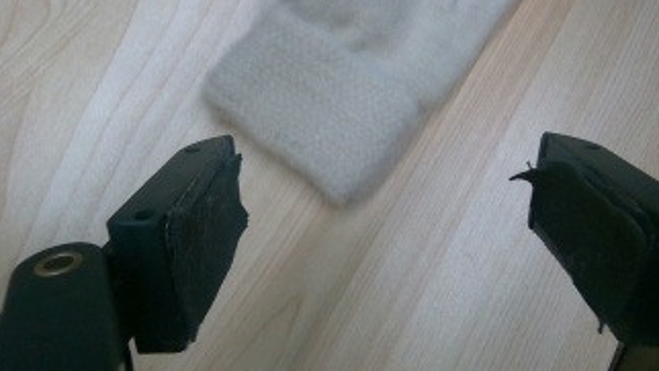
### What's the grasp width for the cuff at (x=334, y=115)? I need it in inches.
approximately 1.9 inches

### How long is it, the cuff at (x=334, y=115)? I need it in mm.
approximately 77 millimetres

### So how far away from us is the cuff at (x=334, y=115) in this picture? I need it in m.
approximately 0.171 metres

